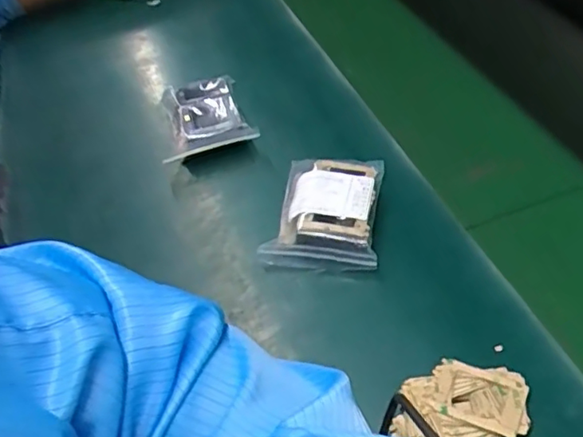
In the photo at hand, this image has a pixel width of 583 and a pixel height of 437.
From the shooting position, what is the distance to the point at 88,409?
258 mm

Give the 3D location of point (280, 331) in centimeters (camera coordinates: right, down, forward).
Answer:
(-0.8, 8.2, 42.4)

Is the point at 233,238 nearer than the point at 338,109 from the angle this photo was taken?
Yes

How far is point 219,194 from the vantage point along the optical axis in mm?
533

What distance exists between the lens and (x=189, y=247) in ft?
1.66

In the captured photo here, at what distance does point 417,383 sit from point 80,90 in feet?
1.95

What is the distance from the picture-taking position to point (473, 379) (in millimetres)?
364

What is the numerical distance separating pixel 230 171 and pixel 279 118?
78 mm

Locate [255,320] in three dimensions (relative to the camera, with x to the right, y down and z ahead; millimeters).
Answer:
(-26, 75, 430)

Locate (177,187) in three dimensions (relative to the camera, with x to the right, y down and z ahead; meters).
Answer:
(-0.106, -0.029, 0.554)

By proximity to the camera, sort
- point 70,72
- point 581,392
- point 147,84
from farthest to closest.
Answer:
1. point 70,72
2. point 147,84
3. point 581,392

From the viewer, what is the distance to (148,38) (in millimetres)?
782

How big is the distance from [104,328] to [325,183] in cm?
24.8

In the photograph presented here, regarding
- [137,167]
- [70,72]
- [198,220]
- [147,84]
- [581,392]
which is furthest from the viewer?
[70,72]

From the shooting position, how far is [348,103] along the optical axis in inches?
21.41

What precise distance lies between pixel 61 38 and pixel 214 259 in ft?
1.64

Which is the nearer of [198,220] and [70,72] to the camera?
[198,220]

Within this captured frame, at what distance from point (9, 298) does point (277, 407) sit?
4.96 inches

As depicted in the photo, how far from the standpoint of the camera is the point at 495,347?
384 mm

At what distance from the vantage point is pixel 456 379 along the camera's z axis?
365 mm

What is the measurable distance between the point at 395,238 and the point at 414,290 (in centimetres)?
4.7

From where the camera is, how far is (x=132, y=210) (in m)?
0.57

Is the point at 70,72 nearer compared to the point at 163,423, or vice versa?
the point at 163,423
